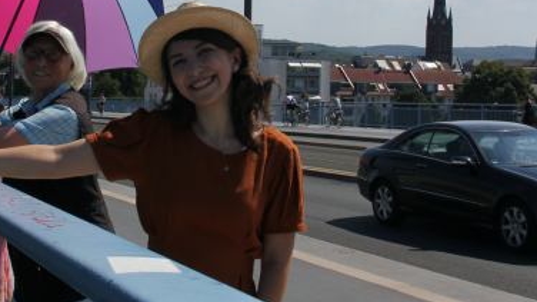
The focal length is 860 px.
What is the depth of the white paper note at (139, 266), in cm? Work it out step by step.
Edge pixels: (110, 264), (177, 264)
True size ≈ 10.0 cm
Size in the image = 177 − 110 = 67 px
Distance = focal length × true size / size in the image = 860 × 10.0 / 67 = 128.4 cm
